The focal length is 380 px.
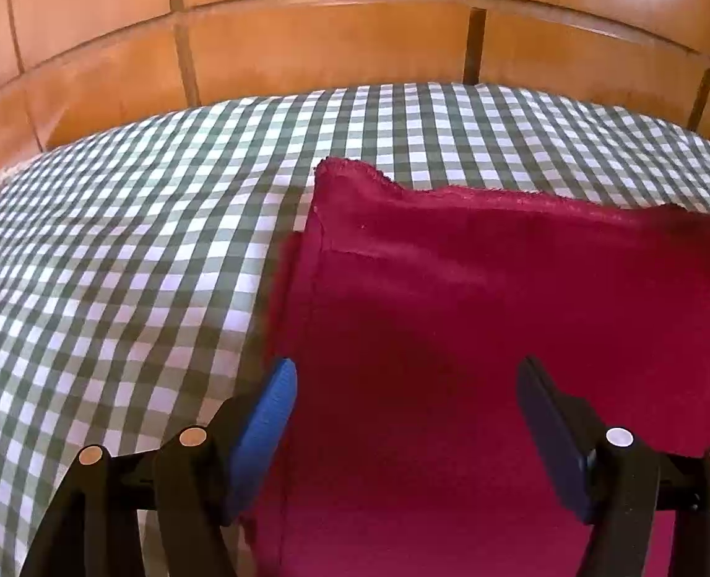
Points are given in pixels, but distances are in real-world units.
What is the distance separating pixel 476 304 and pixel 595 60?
454mm

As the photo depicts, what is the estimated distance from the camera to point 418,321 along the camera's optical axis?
16.9 centimetres

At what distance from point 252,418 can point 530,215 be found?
7.47 inches

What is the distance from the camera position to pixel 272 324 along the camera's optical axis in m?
0.184

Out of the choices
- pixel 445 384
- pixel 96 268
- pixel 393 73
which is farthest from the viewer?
pixel 393 73

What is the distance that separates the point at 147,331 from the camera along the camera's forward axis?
0.208 m

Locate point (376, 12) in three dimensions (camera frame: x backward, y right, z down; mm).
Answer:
(-380, 15, -333)

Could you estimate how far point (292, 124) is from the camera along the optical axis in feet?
1.232

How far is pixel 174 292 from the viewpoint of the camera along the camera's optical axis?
0.749 feet

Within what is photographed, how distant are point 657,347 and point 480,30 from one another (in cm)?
42.3

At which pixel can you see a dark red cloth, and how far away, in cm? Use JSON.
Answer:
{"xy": [532, 323], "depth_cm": 16.3}

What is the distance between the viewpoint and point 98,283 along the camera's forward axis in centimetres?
24.0

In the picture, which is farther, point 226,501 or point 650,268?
point 650,268

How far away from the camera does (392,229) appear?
203 mm

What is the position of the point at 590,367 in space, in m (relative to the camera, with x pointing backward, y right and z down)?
(-0.146, 0.104, 0.037)

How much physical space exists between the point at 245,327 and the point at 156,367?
5.7 centimetres

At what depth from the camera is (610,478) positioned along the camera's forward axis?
0.058 metres

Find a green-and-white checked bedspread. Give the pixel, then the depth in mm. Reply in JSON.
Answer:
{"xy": [117, 249], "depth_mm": 264}

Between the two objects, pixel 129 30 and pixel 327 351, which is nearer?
pixel 327 351
